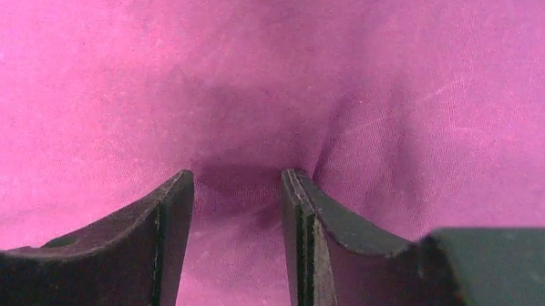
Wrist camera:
1. How far ahead along the tool axis is the large purple cloth at pixel (123, 67) from the TCP? A rough figure will do.
roughly 33 millimetres
2. Can you confirm the large purple cloth at pixel (123, 67) lies to the right of the end effector?
no
